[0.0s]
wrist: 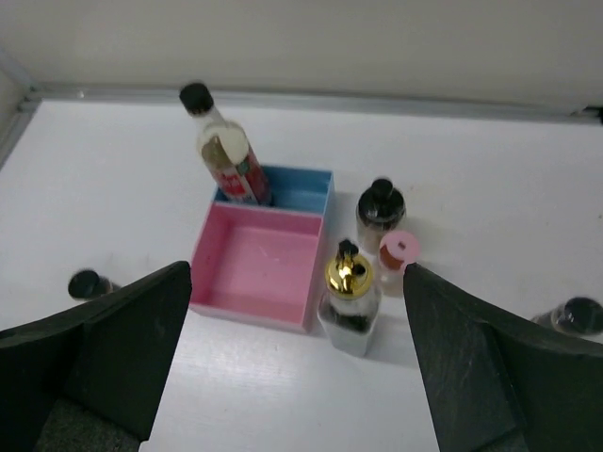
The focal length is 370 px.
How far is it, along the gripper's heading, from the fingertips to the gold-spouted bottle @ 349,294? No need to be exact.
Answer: 5 centimeters
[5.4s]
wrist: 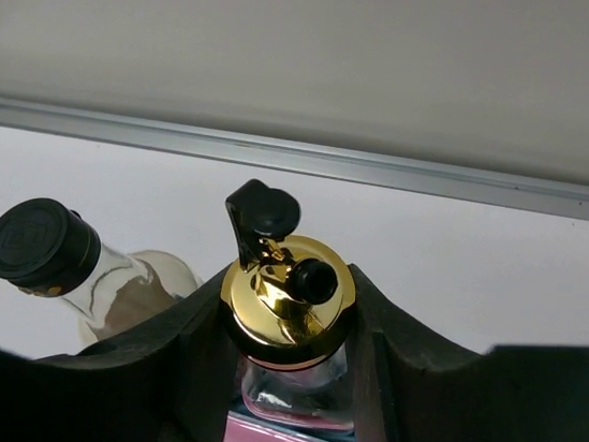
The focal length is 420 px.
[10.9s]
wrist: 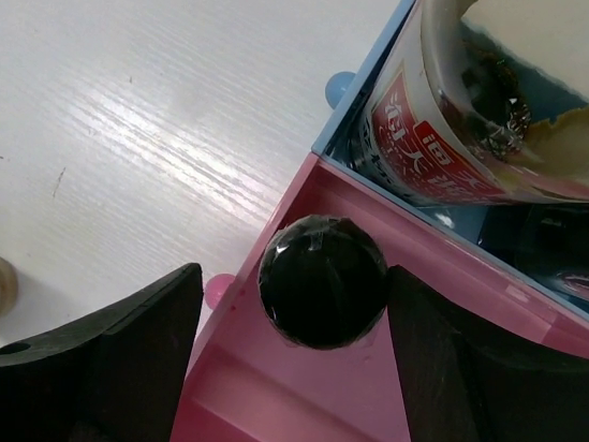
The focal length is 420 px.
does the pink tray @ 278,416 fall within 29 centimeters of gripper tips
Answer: Yes
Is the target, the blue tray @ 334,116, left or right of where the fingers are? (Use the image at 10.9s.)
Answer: Right
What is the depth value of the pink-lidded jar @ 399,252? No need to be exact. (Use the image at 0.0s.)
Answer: 43 centimeters
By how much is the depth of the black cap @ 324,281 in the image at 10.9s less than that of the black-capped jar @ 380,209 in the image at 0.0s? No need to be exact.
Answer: 33 centimeters
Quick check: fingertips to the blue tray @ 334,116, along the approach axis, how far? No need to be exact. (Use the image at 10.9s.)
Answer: 5 centimeters
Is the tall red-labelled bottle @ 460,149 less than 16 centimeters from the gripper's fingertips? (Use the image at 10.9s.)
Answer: Yes
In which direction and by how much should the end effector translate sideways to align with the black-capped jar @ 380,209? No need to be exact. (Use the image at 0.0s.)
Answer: 9 centimeters right
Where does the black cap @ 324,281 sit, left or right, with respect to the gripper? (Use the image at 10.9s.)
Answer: Right
